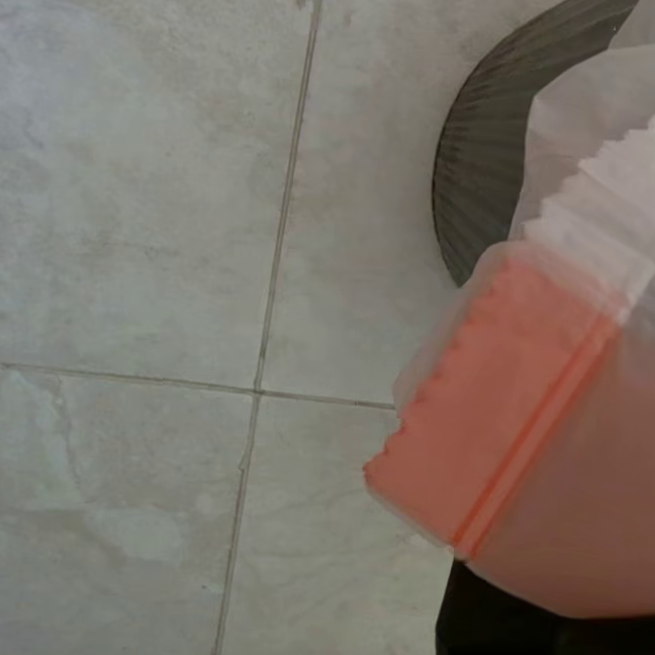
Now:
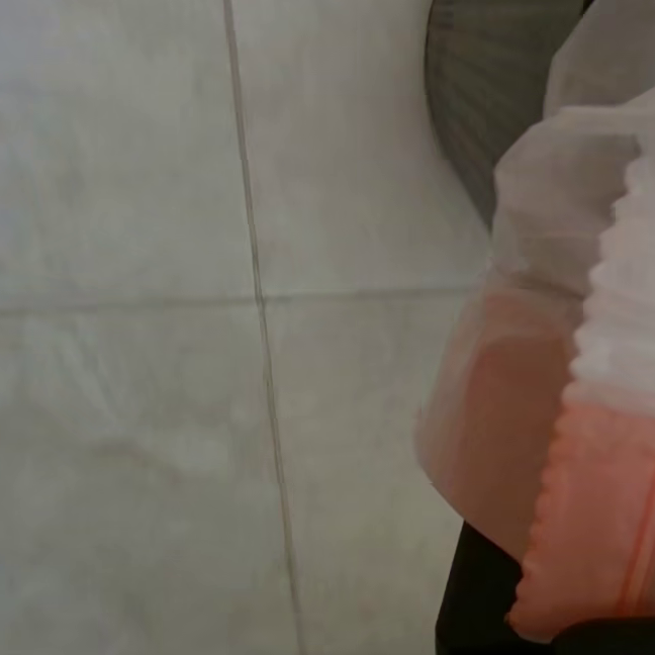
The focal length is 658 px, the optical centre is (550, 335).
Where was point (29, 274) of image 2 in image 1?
[28, 329]
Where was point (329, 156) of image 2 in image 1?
[361, 266]
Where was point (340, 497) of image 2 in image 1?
[286, 605]
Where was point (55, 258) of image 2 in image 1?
[60, 317]
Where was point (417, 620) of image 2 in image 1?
out of view
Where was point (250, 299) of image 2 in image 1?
[247, 390]
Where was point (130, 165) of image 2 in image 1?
[164, 242]
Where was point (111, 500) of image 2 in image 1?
[40, 574]
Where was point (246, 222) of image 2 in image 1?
[263, 315]
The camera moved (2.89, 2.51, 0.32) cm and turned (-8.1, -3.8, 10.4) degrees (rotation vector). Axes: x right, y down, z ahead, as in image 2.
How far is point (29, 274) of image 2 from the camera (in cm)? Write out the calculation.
Match in image 1: (28, 329)
Lens distortion: small
With the camera's turn undone = (28, 329) rotated by (8.1, 3.8, -10.4) degrees = (94, 325)
Disparity in x = 94 − 29 = 65 px
Pixels from centre = 94 − 550 = -456 px
Depth = (focal length × move right − pixels from centre × move ahead) ÷ disparity = (658 × 2.89 − (-456) × 0.32) ÷ 65 = (1901.62 − (-145.92)) ÷ 65 = 2047.54 ÷ 65 = 31.5 cm
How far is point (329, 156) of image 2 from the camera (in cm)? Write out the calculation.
Match in image 1: (361, 266)
Lens distortion: small
With the camera's turn undone = (361, 266) rotated by (8.1, 3.8, -10.4) degrees = (386, 204)
Disparity in x = 386 − 329 = 57 px
Pixels from centre = 386 − 550 = -164 px
Depth = (focal length × move right − pixels from centre × move ahead) ÷ disparity = (658 × 2.89 − (-164) × 0.32) ÷ 57 = (1901.62 − (-52.48)) ÷ 57 = 1954.1 ÷ 57 = 34.3 cm
